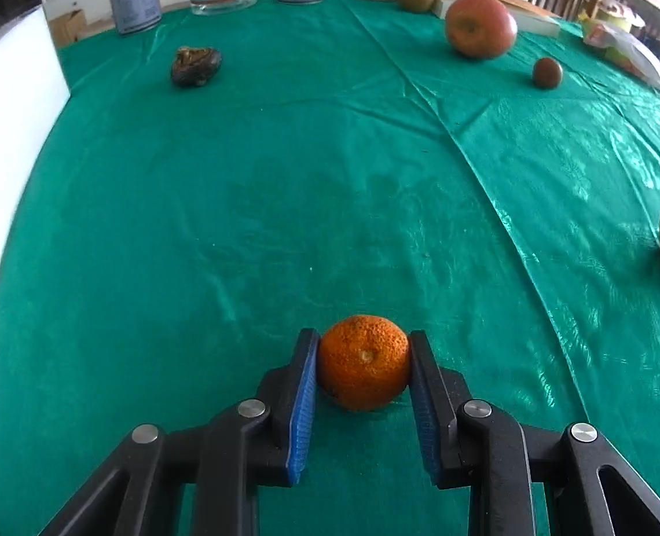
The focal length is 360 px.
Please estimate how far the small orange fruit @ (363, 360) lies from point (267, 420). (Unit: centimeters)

3.6 cm

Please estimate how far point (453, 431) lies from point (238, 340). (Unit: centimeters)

8.7 cm

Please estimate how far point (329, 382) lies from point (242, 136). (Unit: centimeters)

15.3 cm

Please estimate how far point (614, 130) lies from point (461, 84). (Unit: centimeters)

15.5 cm

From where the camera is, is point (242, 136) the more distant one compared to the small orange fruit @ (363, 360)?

yes

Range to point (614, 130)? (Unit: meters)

0.228 m

